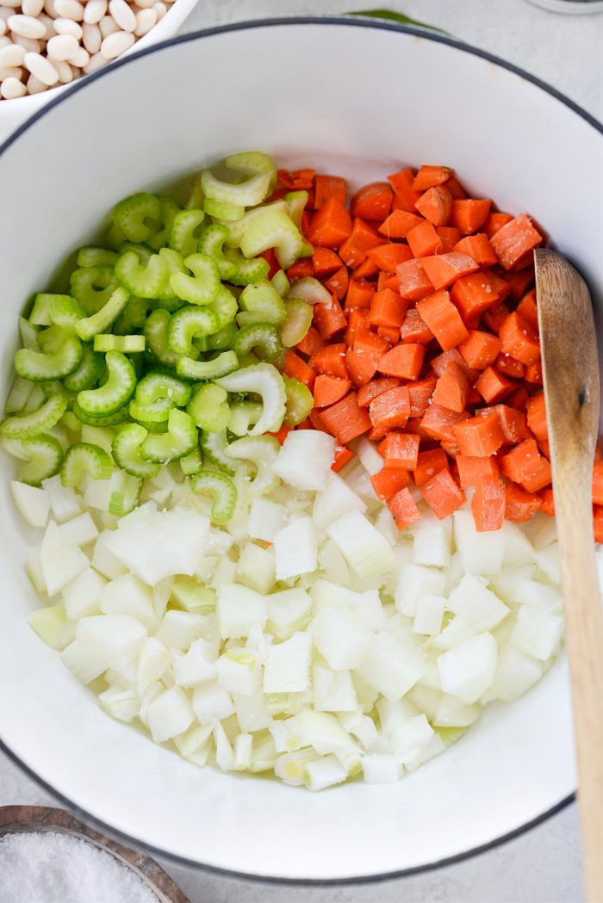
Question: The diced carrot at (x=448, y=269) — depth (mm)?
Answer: 427 millimeters

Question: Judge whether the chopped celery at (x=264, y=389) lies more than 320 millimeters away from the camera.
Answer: Yes

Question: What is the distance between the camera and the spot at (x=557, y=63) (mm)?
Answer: 478 millimeters

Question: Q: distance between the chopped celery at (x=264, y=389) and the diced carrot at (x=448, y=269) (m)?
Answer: 0.074 meters

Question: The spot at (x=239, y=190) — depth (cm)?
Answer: 43.3 centimeters

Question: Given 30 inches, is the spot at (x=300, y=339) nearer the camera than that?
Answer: Yes

